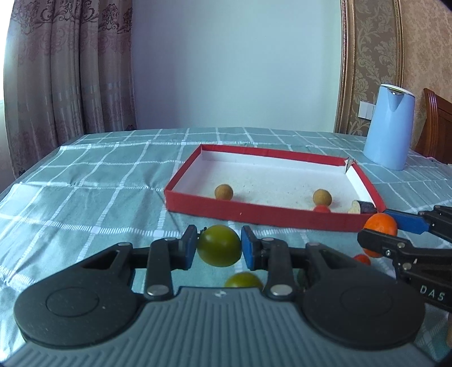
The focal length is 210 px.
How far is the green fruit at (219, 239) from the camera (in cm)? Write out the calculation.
True size ≈ 3.1 cm
Opposite edges: (219, 224), (219, 267)
Size in pixels = 267 - 224 = 43 px
Depth = focal length * true size / size in pixels = 210 * 3.1 / 43 = 15.1 cm
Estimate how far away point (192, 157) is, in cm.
38.0
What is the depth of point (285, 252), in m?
0.088
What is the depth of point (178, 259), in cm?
9.8
